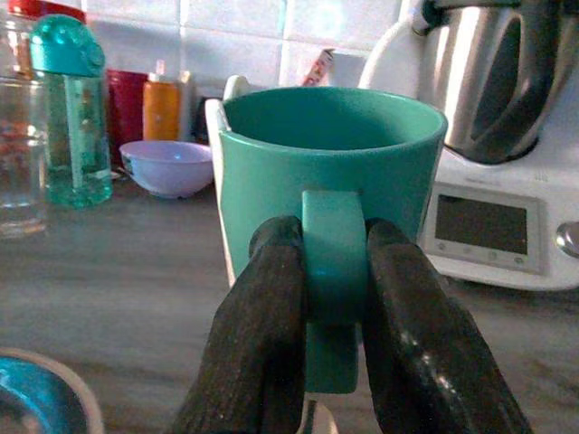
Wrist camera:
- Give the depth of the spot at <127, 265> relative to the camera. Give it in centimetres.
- 34.2 centimetres
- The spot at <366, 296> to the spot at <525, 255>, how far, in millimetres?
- 360 millimetres
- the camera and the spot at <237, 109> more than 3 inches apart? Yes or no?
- yes
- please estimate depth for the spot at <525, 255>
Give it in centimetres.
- 36.2 centimetres
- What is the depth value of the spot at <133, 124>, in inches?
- 23.4 inches
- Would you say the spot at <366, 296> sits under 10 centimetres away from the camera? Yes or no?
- yes
